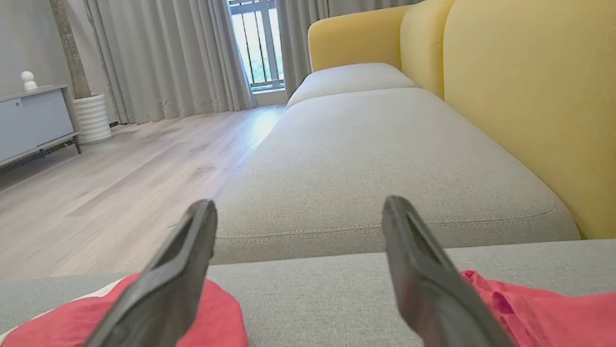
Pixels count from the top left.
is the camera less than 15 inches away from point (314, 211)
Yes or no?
no
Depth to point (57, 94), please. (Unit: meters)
Point (57, 94) sits about 2.694 meters away.
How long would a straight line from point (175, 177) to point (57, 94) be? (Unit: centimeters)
Around 132.1 centimeters, point to point.
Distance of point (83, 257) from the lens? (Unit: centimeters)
It's about 133.8 centimeters away.
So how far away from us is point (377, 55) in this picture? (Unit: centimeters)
Roughly 265.1 centimeters.
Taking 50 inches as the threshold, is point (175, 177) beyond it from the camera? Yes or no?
yes
